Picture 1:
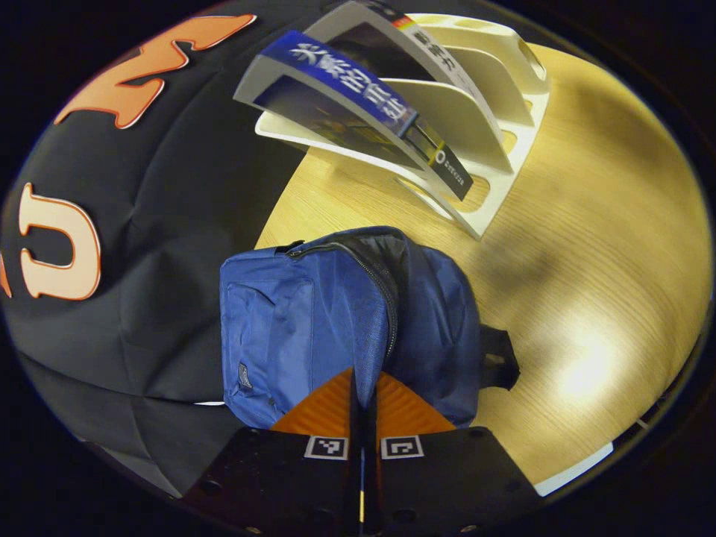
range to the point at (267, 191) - 51.7 centimetres.
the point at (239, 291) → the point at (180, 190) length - 27.2 centimetres.
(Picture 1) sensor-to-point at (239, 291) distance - 35.2 centimetres.
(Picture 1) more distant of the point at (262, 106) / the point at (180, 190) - The point at (180, 190).
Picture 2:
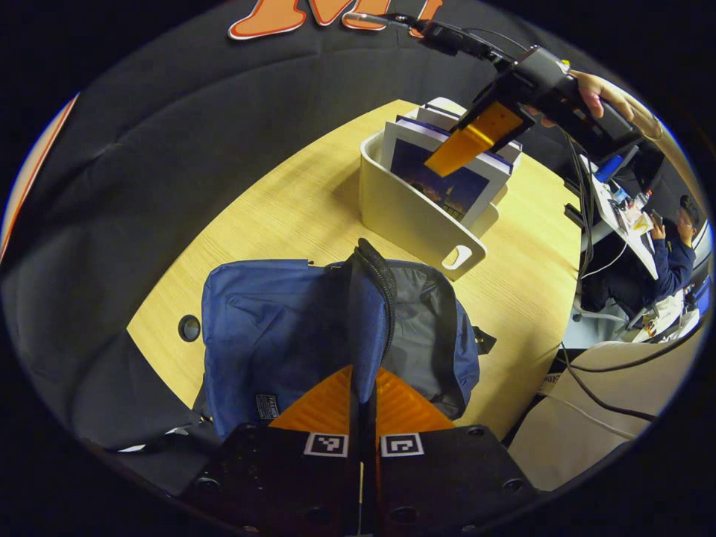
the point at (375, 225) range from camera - 42.9 centimetres.
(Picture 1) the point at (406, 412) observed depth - 8.6 centimetres.
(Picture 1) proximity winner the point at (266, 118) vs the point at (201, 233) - The point at (266, 118).
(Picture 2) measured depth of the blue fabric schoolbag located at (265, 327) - 29.0 centimetres.
